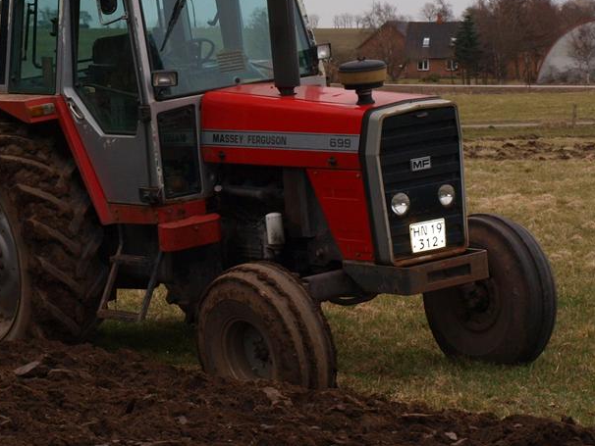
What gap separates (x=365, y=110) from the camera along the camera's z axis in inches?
332

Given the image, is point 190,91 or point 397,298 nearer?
point 190,91

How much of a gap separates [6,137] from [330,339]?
8.82 feet

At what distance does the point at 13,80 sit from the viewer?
32.0ft

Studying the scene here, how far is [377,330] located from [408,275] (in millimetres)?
2327

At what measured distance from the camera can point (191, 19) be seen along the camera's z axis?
905cm

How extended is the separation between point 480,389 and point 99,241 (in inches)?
103

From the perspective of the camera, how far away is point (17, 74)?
9.73m

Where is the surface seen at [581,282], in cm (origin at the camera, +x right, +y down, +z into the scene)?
(249, 52, 1270)

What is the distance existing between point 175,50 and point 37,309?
6.20ft

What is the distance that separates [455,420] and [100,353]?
256 centimetres

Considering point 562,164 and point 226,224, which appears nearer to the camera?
point 226,224

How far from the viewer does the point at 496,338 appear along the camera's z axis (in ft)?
30.5

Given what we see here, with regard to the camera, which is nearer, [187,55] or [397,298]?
[187,55]

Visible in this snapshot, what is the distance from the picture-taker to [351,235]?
866 centimetres

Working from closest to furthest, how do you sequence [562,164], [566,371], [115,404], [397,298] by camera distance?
1. [115,404]
2. [566,371]
3. [397,298]
4. [562,164]

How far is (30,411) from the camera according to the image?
7528 millimetres

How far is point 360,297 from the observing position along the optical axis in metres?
8.90

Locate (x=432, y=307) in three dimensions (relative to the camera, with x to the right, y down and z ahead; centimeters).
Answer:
(90, 56, 962)

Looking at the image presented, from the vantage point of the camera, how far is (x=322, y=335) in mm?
8091

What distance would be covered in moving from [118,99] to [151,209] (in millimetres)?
735

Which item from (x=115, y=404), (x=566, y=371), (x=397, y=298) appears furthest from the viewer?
(x=397, y=298)

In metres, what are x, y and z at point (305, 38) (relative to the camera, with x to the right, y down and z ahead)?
(0.06, -1.26, 9.75)
